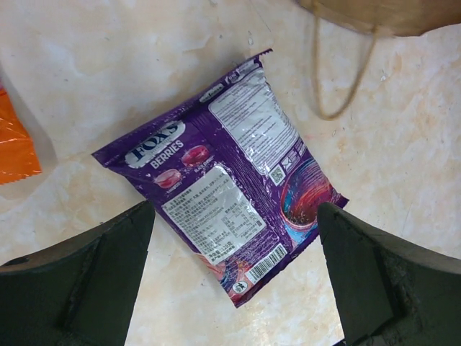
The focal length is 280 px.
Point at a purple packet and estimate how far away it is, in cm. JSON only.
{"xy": [223, 166], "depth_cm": 18.8}
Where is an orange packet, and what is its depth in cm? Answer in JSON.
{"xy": [19, 163], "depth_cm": 15.7}
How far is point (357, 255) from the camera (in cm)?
10.0
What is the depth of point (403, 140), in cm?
31.0
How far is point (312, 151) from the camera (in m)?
0.259
